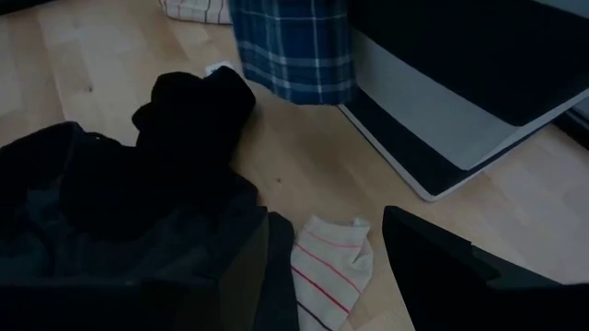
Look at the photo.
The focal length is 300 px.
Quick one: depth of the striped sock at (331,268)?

The depth is 27.1 centimeters.

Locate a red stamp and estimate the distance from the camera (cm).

I don't see any red stamp in this image.

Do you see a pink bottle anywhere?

No

